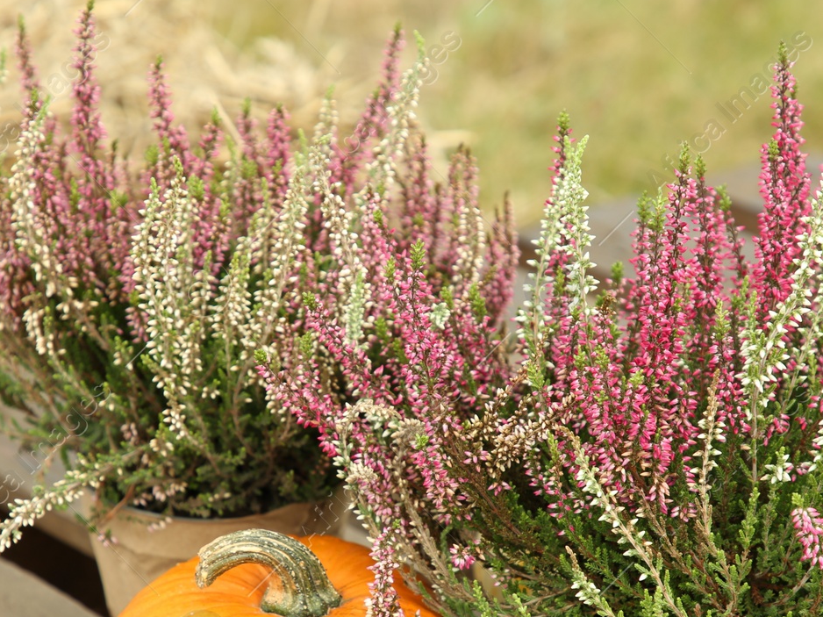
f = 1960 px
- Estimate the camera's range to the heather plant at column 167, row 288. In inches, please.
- 38.0 in
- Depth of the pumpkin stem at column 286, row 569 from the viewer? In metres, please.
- 0.940 m
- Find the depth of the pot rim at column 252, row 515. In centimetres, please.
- 105.9 cm
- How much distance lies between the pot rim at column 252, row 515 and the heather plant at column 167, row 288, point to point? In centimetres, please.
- 15.3 cm
